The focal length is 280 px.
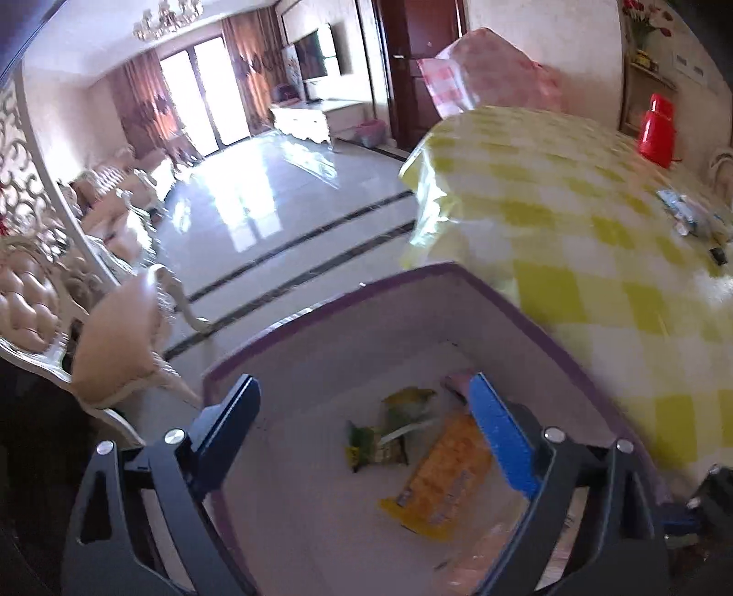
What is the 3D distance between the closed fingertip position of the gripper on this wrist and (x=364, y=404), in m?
0.148

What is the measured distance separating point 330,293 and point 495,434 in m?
1.286

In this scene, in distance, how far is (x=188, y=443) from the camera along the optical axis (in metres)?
0.061

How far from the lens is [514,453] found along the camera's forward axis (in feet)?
0.217

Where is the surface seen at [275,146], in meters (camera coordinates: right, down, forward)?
(-1.238, -2.119, 3.301)

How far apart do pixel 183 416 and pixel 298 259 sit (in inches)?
40.36

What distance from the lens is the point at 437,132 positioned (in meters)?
0.475

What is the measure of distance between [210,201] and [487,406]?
3.019 meters

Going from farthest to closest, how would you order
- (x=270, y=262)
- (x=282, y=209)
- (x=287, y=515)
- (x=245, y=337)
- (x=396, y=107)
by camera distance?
(x=396, y=107) > (x=282, y=209) > (x=270, y=262) > (x=245, y=337) > (x=287, y=515)

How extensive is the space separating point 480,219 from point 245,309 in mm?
1311

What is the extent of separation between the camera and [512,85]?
0.882 meters

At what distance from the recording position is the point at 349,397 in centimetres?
27.1

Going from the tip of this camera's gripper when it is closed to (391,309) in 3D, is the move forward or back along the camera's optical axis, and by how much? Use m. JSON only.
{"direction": "forward", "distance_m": 0.117}

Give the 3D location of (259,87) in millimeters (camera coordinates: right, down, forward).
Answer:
(-1793, -3590, 3484)

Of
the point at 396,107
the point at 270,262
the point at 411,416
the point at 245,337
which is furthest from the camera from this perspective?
the point at 396,107

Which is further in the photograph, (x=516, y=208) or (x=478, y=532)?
(x=516, y=208)

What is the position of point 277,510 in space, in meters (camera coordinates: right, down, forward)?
(-0.072, 0.169, 0.176)

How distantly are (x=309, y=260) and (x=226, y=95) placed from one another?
13.532 feet

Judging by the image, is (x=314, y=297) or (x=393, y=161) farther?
(x=393, y=161)

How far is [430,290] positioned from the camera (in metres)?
0.250

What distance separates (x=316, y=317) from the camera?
0.226 metres

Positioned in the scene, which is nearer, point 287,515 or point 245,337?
point 287,515

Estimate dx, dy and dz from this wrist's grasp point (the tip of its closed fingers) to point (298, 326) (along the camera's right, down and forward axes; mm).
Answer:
(-54, -15, 91)

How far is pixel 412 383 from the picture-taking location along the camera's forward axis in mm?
268

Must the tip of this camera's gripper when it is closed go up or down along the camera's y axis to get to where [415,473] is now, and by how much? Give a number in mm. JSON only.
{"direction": "down", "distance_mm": 108}

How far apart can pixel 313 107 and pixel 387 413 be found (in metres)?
3.494

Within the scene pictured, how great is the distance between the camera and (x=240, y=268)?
5.196 feet
